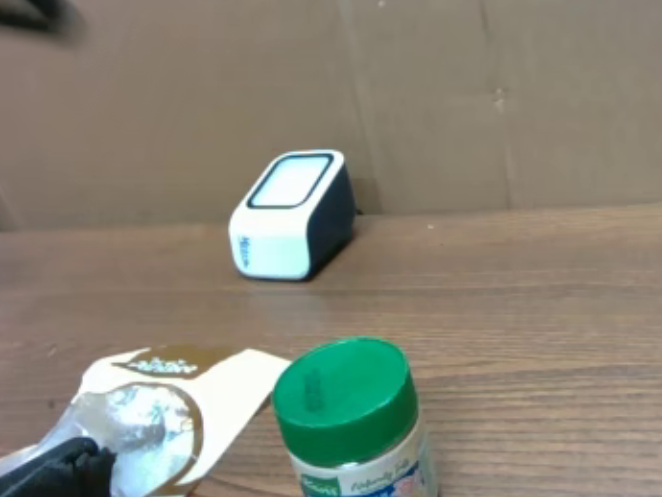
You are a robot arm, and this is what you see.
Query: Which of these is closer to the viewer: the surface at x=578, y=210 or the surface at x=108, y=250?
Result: The surface at x=578, y=210.
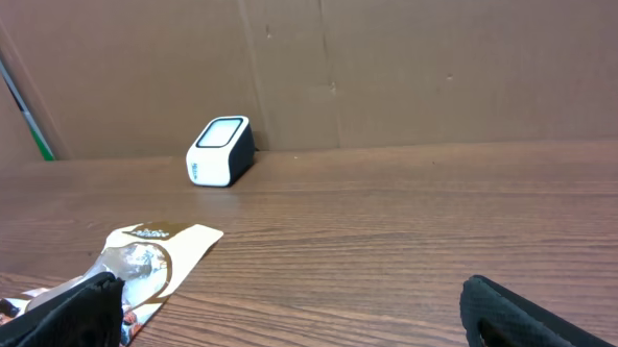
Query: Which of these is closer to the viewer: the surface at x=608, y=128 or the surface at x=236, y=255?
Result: The surface at x=236, y=255.
